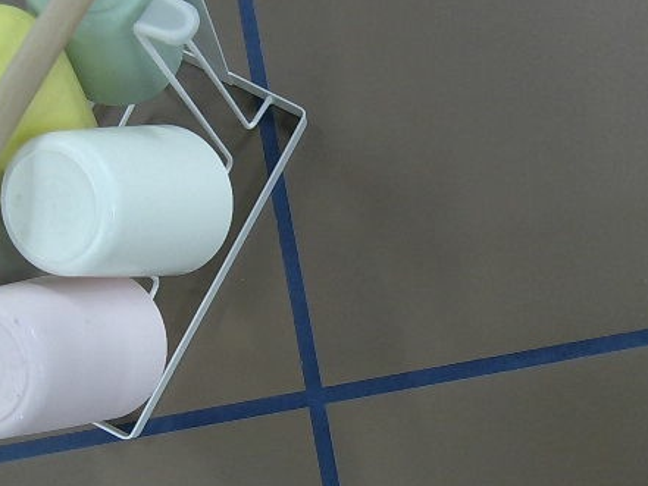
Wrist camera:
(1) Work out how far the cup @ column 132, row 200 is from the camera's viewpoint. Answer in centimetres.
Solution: Approximately 27.4 cm.
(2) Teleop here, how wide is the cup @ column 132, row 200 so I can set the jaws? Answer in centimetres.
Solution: Approximately 6.2 cm.
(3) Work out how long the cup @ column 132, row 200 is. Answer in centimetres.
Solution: Approximately 10.2 cm.
